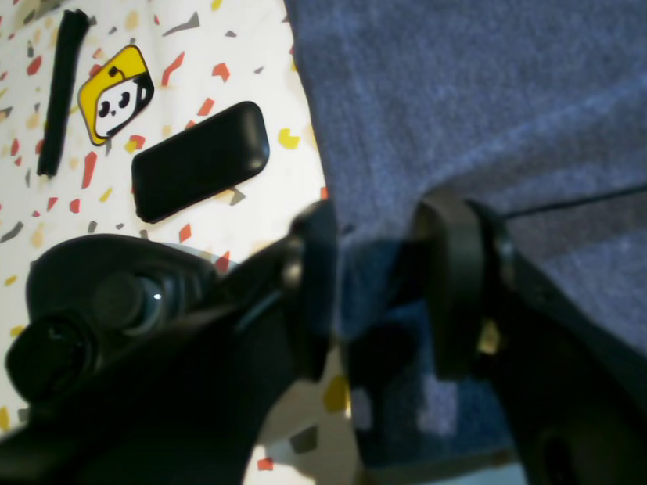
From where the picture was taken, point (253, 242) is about 7 in away.
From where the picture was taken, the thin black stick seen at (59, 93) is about 11 in away.
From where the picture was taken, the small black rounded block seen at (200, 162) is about 8 in away.
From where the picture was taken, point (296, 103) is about 7 in away.
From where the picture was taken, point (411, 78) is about 6 in away.
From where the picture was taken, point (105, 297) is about 6 in away.
